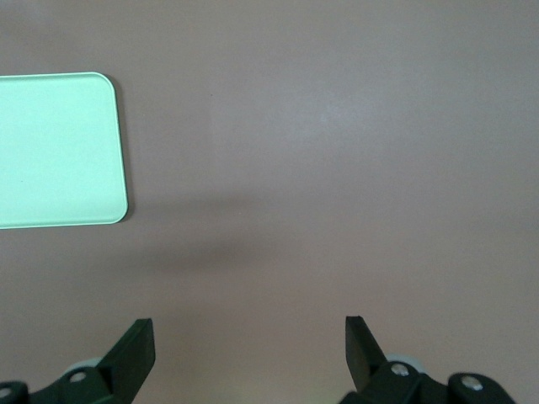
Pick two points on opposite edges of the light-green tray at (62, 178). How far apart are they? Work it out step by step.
Actual span: about 26.7 cm
Edge pixels: (57, 74), (64, 225)
Apparent span = sqrt((64 - 57)^2 + (225 - 74)^2) = 151 px
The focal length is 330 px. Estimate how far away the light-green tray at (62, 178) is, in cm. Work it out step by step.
Depth = focal length * actual span / apparent span = 330 * 26.7 / 151 = 58.4 cm
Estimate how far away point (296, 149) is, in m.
0.581
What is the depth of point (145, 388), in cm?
65.5
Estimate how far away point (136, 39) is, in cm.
55.2
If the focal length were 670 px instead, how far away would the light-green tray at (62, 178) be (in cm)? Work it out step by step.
Depth = focal length * actual span / apparent span = 670 * 26.7 / 151 = 118.5 cm
